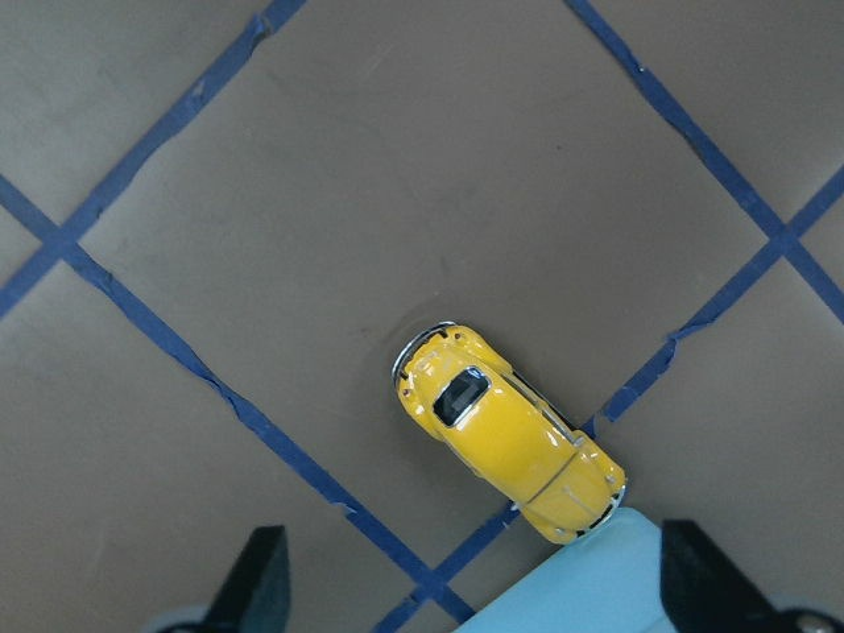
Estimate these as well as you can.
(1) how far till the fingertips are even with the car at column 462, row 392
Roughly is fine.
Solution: 10 cm
